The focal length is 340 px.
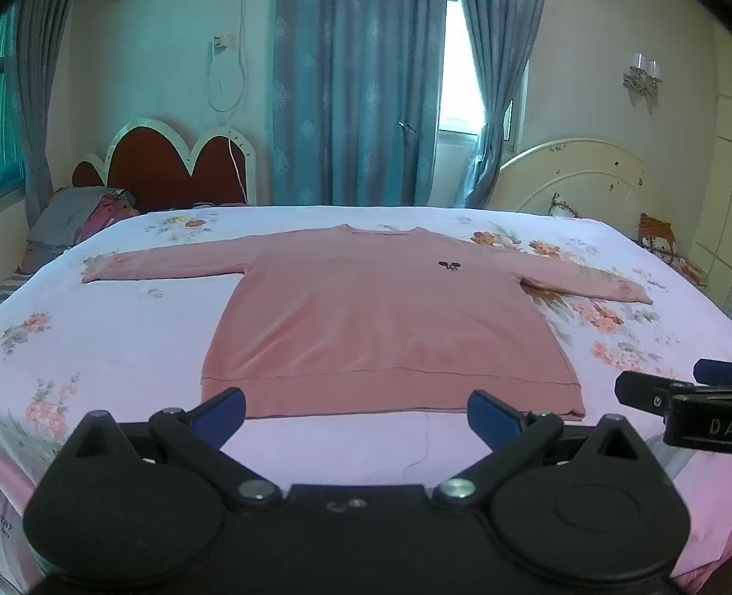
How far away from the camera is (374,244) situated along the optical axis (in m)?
0.680

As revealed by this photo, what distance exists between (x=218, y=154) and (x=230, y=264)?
4.282ft

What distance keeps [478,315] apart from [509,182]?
1.446 m

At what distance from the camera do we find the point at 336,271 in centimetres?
56.4

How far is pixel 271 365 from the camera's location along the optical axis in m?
0.362

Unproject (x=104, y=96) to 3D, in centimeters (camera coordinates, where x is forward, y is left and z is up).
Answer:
(130.1, 154.3, 130.6)

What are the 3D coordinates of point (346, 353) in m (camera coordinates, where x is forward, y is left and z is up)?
(0.386, 0.014, -0.048)

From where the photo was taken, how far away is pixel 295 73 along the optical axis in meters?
1.296

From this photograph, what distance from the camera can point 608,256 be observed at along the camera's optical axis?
73.4 centimetres

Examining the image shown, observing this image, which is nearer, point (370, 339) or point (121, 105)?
point (370, 339)

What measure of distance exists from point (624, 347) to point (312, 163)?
1.505 metres

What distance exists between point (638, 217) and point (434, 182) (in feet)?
4.642

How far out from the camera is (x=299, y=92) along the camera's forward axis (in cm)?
134.8

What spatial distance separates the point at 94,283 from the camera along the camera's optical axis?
1.617ft

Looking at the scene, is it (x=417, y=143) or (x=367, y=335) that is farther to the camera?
(x=417, y=143)

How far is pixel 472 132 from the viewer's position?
1.485m

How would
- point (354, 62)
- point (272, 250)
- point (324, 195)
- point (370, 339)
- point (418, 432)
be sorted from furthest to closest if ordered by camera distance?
point (324, 195), point (354, 62), point (272, 250), point (370, 339), point (418, 432)

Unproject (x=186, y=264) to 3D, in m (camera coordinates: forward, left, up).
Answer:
(0.572, 0.321, 0.088)

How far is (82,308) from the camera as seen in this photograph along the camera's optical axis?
422 mm

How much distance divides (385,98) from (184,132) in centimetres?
108.6

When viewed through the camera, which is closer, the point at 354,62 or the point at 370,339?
the point at 370,339

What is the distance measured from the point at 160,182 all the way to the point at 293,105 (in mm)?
866

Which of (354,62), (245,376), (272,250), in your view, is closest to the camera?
(245,376)
